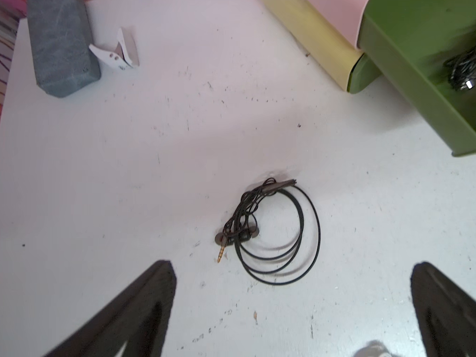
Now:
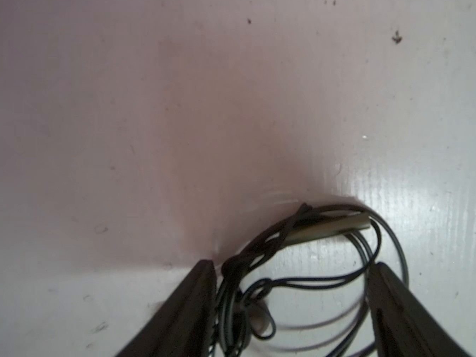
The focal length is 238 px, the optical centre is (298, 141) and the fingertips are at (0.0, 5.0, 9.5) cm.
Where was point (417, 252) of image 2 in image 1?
[326, 203]
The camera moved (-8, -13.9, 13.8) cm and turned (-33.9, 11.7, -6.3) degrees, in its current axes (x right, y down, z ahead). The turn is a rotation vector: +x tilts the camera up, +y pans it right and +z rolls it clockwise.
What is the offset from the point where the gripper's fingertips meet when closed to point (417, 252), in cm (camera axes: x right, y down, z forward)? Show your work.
Same point in image 1: (326, 203)
Lens distortion: small
Corrected for the turn = (326, 203) rotated by (33.9, -11.7, 6.3) degrees = (277, 57)
Shift in y = 57 - 252 = -195 px
Pixels from centre = 57 - 141 = -84 px
Depth = (focal length * move down - pixels from centre * move ahead) / shift = (238 * (-13.9) - (-84) * 13.8) / (-195) = (-3308.2 - (-1159.2)) / (-195) = -2149 / (-195) = 11.0 cm
Right of the camera ~ 5.5 cm
Down from the camera ~ 4.8 cm
Offset = (right, down, depth) - fingertips = (5.5, 4.8, 11.0) - (0.0, 5.0, 9.5) = (5.5, -0.2, 1.5) cm
Is that point where the fingertips would close? no
